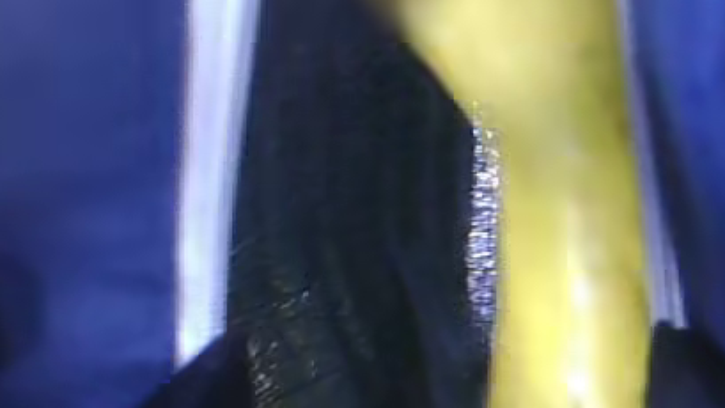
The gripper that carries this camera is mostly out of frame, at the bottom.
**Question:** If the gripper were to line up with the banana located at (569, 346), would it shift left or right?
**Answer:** right

